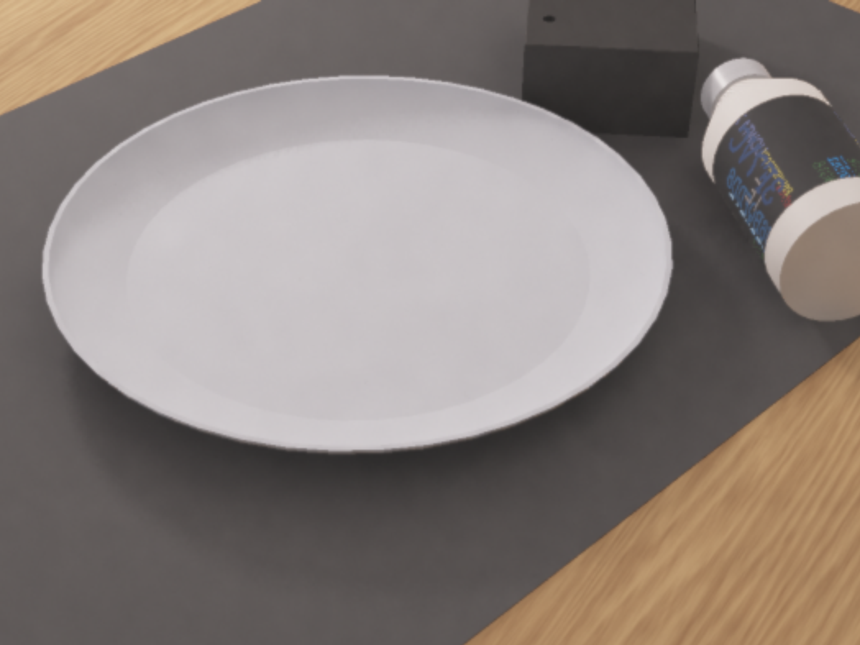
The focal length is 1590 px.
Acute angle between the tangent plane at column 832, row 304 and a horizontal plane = 90°
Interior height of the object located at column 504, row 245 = 14 mm
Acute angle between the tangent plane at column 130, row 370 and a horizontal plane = 22°
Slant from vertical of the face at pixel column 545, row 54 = 1°
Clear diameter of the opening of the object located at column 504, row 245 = 236 mm
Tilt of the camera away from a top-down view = 51°
